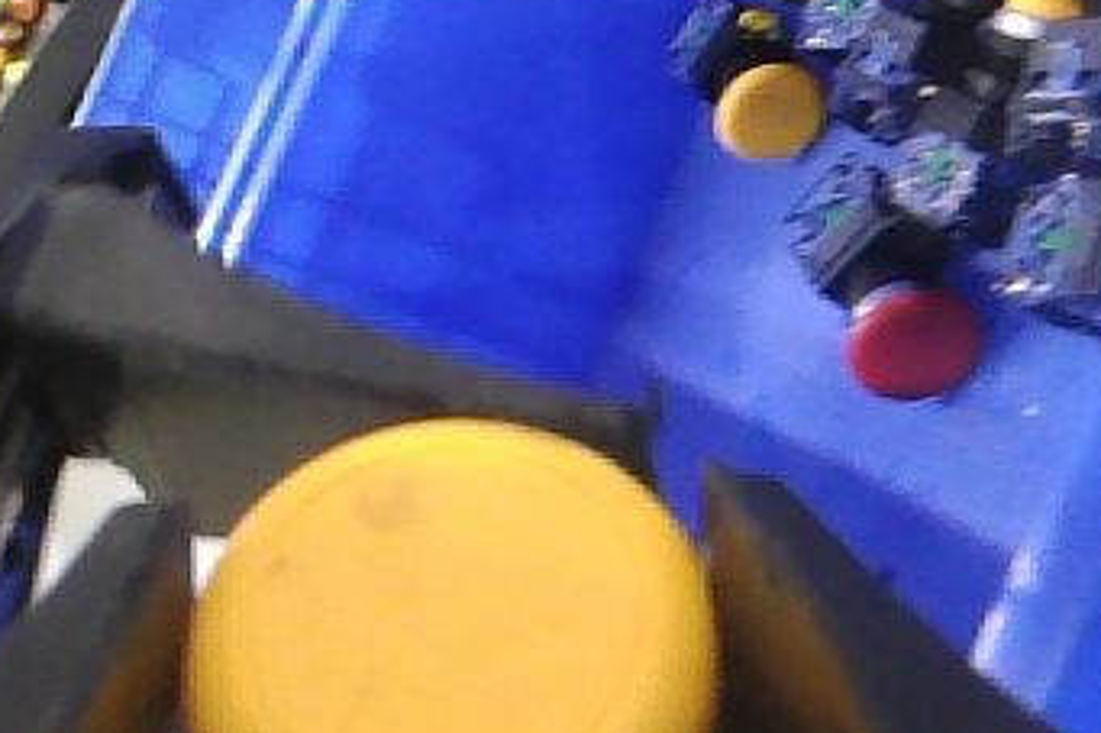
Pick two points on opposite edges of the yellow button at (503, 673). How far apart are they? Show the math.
True span ≈ 3.2 cm
Opposite edges: (185, 673), (715, 673)
Span in the image = 715 − 185 = 530 px
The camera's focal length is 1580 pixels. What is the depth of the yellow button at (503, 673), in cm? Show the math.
Distance = focal length × true span / span in the image = 1580 × 3.2 / 530 = 9.5 cm
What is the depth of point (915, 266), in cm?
47.0
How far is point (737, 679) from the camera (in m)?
0.10
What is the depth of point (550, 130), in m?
0.62
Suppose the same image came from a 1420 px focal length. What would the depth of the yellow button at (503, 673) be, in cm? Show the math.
Distance = focal length × true span / span in the image = 1420 × 3.2 / 530 = 8.6 cm
